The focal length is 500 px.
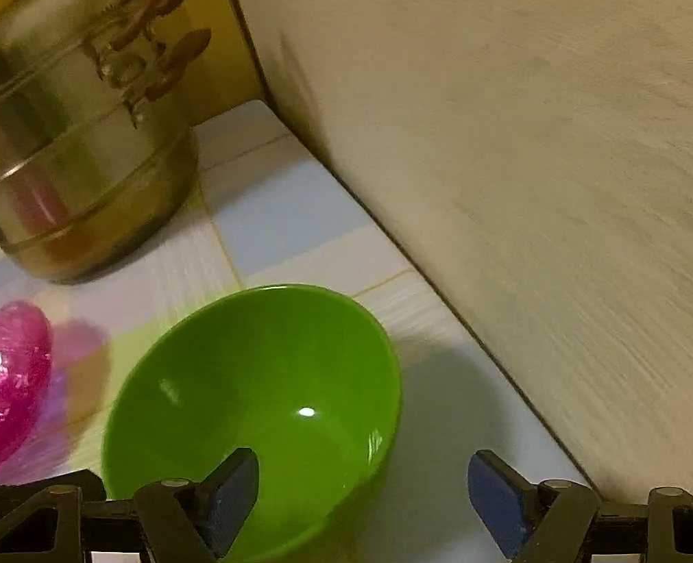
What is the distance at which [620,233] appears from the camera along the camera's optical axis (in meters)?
0.143

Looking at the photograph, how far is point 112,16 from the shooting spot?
0.377 metres

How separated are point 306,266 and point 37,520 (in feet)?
1.101

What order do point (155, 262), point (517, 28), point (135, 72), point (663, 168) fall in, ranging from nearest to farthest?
point (663, 168) → point (517, 28) → point (135, 72) → point (155, 262)

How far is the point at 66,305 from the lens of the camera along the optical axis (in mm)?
468

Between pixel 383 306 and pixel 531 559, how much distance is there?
11.35 inches

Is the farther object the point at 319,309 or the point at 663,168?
the point at 319,309

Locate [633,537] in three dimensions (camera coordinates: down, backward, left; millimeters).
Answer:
(45, -74, -52)

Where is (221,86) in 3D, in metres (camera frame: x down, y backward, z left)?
(-0.277, -0.673, 0.175)

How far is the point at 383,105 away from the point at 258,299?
0.141 meters

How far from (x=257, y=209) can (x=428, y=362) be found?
0.251m

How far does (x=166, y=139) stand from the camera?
0.471 meters

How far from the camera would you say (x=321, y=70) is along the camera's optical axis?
1.319 ft

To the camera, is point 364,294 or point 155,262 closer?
point 364,294

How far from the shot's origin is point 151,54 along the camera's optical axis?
1.406 ft

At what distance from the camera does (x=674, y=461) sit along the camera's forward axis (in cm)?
15.1

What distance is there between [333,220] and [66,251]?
0.867ft

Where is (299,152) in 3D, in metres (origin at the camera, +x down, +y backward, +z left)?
(-0.140, -0.543, 0.050)

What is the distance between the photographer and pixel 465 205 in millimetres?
255

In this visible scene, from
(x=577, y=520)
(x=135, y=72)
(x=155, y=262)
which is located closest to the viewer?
(x=577, y=520)

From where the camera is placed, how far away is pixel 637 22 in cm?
9.7

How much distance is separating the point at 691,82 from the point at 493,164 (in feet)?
0.383
